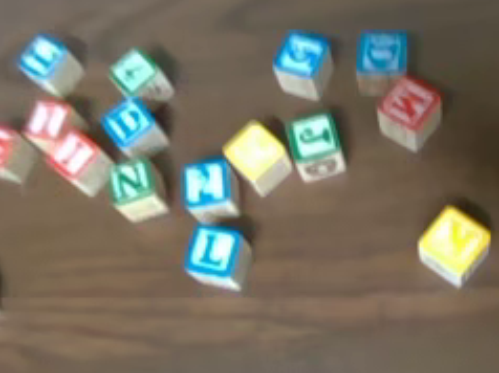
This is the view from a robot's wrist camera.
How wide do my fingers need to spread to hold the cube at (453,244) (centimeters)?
3.5 cm
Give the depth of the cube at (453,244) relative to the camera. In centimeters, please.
38.9 cm
